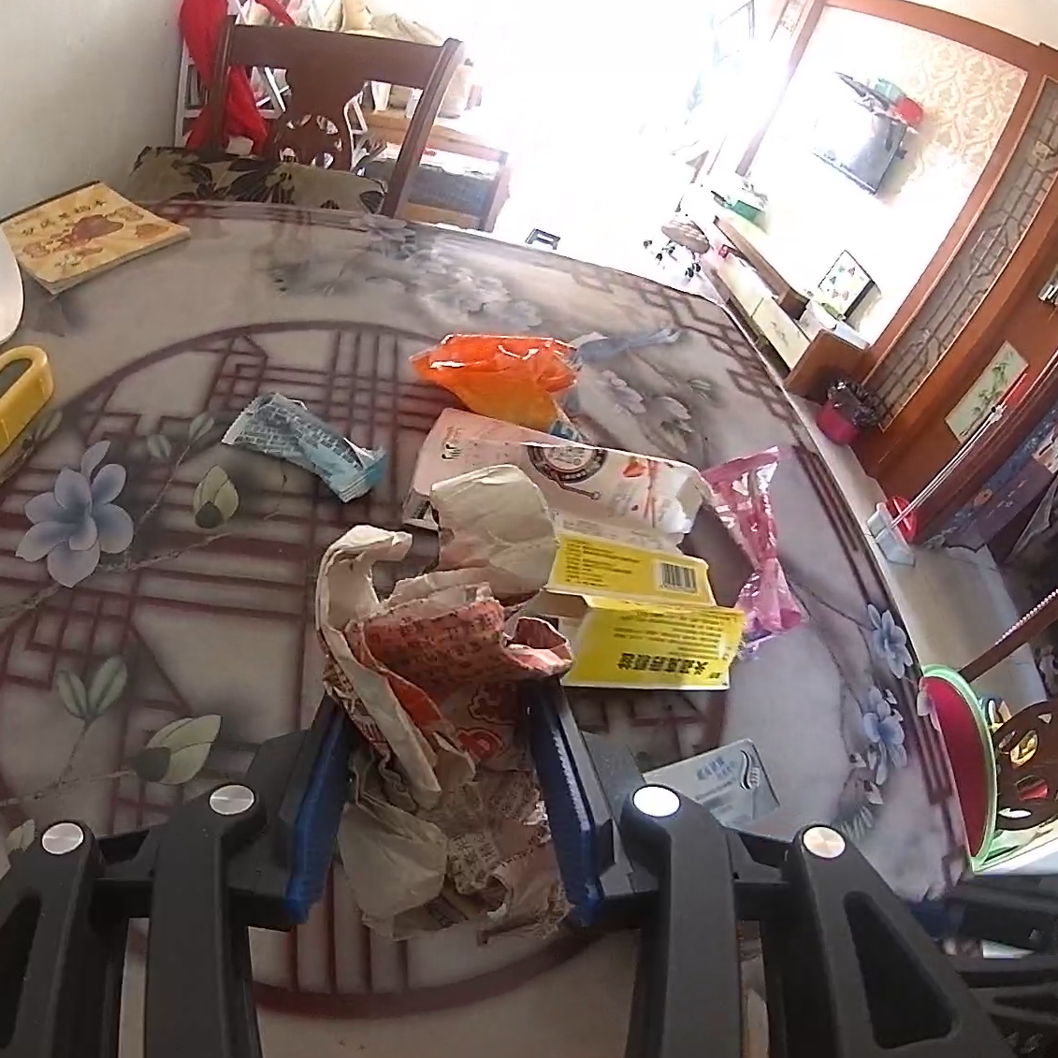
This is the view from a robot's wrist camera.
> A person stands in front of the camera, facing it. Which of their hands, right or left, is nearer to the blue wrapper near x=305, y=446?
right
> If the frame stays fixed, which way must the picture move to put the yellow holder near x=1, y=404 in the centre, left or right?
right
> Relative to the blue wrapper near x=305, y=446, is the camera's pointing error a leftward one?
no
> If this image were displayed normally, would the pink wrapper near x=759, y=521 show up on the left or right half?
right
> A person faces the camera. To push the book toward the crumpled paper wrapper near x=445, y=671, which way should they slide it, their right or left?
left
